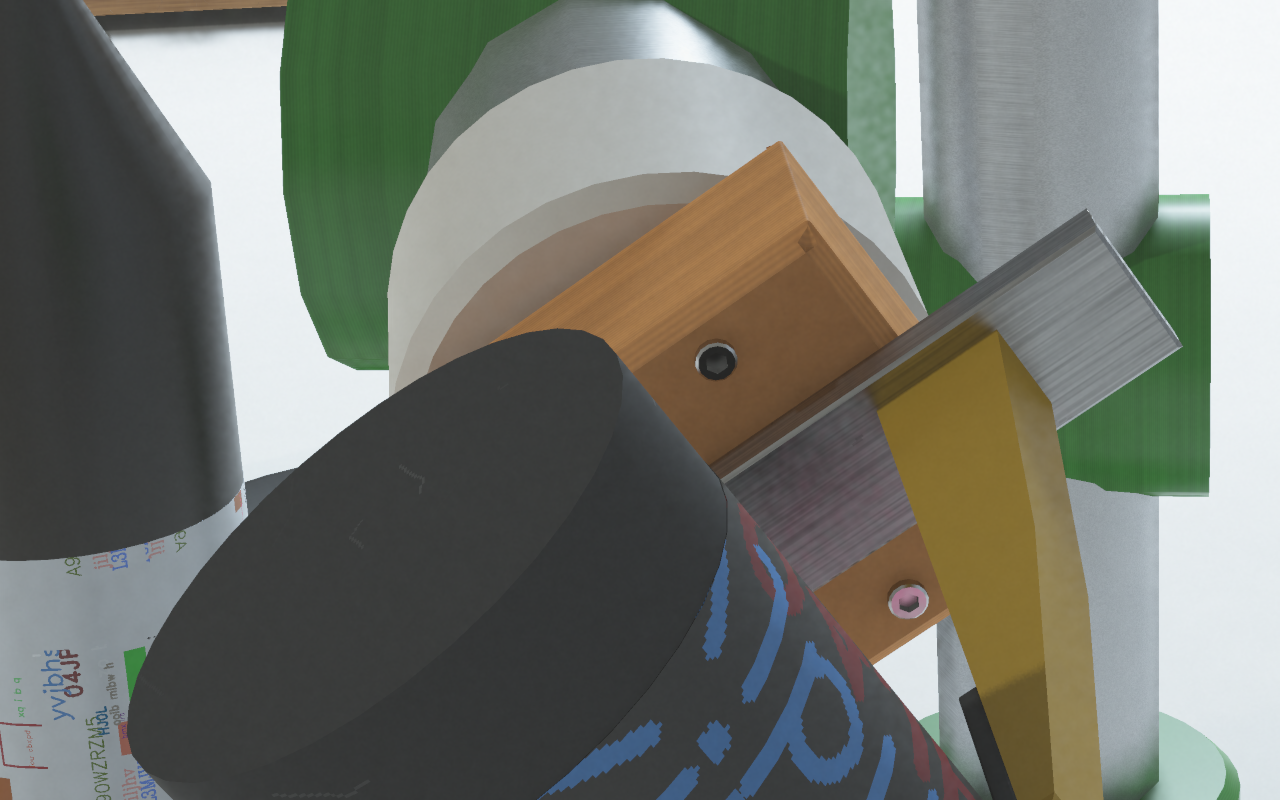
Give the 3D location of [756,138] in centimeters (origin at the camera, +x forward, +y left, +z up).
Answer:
(39.4, -1.5, 3.4)

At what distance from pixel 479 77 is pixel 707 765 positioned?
0.740ft

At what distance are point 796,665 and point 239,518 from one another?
0.527 meters

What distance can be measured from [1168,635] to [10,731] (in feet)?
1.420

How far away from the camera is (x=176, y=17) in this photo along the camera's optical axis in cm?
206.8

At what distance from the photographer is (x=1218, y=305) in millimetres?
1350

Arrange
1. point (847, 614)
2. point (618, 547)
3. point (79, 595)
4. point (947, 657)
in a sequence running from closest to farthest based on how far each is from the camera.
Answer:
point (618, 547)
point (847, 614)
point (79, 595)
point (947, 657)

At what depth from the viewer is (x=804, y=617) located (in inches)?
10.12

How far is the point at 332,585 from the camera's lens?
0.835ft

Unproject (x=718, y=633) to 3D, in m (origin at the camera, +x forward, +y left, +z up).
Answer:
(0.245, -0.006, -0.019)

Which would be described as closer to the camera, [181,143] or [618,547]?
[618,547]

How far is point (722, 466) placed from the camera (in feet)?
1.160

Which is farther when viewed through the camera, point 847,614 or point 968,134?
point 968,134

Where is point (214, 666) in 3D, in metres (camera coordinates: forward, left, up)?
(0.257, 0.036, -0.023)

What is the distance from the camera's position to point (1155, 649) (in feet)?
2.725

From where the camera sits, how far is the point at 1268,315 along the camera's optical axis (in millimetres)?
1333

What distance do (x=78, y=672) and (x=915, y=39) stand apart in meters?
1.213

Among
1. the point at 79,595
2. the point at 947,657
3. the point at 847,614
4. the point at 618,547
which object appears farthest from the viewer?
the point at 947,657

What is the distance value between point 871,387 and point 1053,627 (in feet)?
0.186

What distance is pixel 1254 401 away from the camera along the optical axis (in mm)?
1231

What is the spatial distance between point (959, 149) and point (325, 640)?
54.2 centimetres

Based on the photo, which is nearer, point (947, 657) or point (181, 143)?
point (181, 143)

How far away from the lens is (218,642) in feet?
0.855
